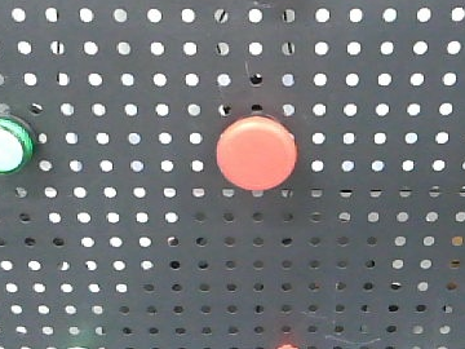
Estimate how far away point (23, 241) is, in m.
0.35
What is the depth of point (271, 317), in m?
0.38
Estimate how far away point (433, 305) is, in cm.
37.4
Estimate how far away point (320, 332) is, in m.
0.38
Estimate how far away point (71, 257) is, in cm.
35.8
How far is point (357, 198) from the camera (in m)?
0.34
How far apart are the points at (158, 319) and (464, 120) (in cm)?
20.7
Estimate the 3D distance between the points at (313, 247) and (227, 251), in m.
0.05
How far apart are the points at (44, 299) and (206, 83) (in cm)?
16.6
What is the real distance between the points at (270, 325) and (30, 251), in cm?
14.5
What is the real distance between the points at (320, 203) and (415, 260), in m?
0.07
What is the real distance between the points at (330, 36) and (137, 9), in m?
0.09
